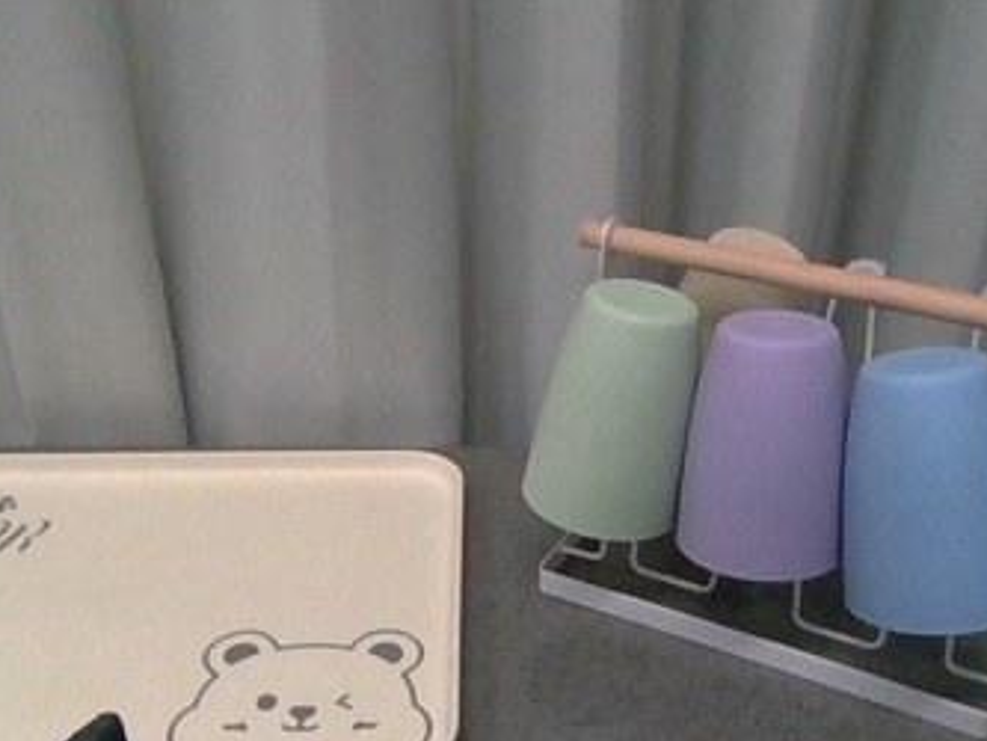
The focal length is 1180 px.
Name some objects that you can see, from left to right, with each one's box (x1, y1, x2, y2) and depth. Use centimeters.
- green cup: [522, 279, 699, 542], 53.9 cm
- purple cup: [676, 311, 848, 581], 51.5 cm

